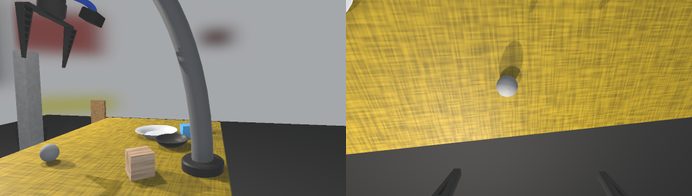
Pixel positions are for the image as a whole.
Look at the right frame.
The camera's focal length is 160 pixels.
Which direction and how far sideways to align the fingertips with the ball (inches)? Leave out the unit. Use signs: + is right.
-1.1
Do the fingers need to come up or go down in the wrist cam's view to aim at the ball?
up
